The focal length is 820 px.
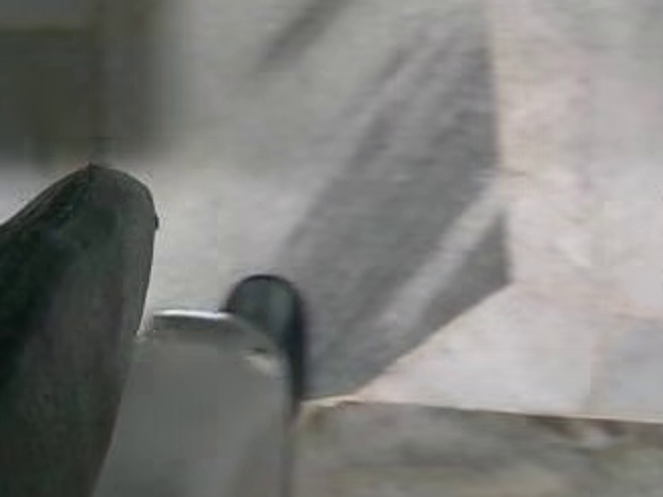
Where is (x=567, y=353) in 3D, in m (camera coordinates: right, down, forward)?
(0.185, 0.081, 0.653)

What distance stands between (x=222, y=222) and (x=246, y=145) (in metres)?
0.06

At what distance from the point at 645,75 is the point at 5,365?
669 millimetres

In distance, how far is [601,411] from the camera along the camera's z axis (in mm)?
653

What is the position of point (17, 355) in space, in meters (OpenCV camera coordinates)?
(-0.025, 0.008, 0.065)

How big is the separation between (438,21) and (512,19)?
0.06 meters

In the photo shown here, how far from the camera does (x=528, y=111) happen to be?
653 mm

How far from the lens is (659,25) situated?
2.137 feet

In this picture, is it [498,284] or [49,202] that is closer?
[49,202]

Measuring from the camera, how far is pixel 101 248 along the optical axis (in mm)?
84

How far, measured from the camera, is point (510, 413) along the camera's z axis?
25.78 inches

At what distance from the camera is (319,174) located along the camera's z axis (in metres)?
0.66

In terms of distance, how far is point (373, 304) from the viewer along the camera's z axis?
0.66 metres

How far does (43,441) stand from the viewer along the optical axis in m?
0.07

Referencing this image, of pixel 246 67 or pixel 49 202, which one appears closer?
pixel 49 202

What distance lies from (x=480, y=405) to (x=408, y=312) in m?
0.09

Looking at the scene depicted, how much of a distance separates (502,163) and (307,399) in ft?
0.80

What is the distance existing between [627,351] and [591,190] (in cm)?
13.0

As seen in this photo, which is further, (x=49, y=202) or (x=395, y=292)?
(x=395, y=292)

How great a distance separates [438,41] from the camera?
65.3 centimetres

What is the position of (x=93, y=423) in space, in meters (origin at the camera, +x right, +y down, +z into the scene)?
(-0.024, 0.018, 0.086)
